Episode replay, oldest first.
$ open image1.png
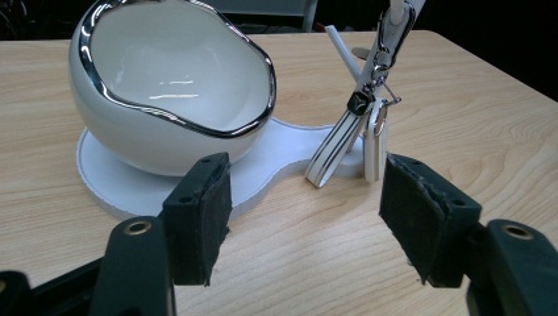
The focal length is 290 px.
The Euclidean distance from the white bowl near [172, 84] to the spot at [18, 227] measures 15 cm.
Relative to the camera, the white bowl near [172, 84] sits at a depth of 24 cm.
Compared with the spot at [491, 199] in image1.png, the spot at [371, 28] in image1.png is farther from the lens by 195 cm.
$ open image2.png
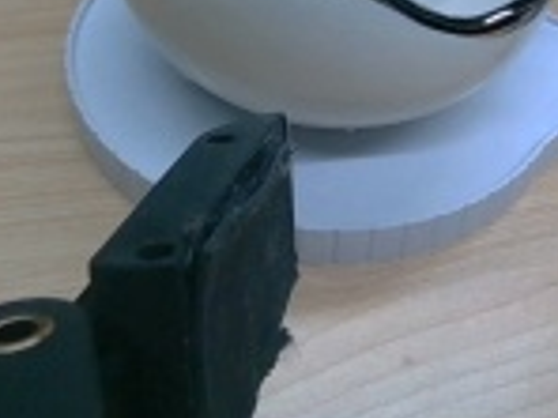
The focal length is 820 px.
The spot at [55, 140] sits 27 cm from the camera.
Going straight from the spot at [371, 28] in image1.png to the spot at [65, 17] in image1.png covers 200 cm.
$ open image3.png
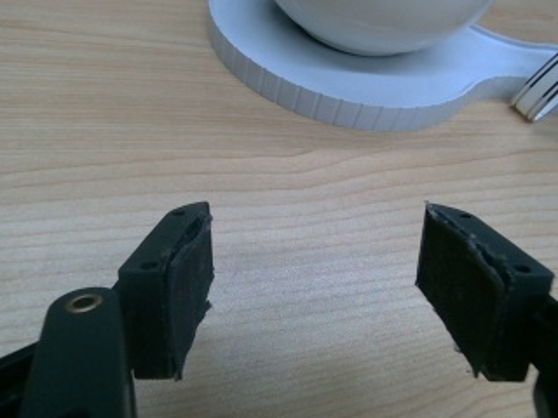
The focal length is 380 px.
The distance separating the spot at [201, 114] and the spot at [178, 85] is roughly 2 cm.
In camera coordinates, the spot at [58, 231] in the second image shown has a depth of 25 cm.
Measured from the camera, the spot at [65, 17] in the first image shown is 146 cm away.
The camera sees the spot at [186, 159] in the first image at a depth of 18 cm.
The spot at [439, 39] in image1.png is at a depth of 58 cm.
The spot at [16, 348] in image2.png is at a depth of 7 cm.
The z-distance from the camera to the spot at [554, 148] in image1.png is 36 cm.
